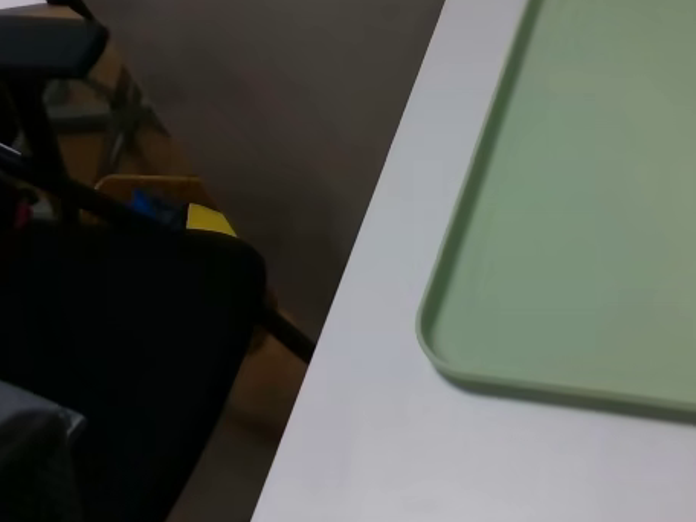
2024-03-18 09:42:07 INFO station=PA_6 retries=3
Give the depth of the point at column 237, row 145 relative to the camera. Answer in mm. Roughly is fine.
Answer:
~952 mm
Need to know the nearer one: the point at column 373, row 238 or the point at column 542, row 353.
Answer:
the point at column 542, row 353
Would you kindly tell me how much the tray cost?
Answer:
Sorry, the photo can't show that.
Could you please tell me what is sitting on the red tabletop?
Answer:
The tabletop is white, not red.
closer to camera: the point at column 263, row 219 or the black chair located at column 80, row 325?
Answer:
the black chair located at column 80, row 325
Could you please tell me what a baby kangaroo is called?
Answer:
A baby kangaroo is called a joey.
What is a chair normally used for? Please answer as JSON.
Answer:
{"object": "chair", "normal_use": "sitting on"}
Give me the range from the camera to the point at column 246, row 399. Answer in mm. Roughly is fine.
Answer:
~1379 mm
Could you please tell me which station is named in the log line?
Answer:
The station named in the log line is PA_6.
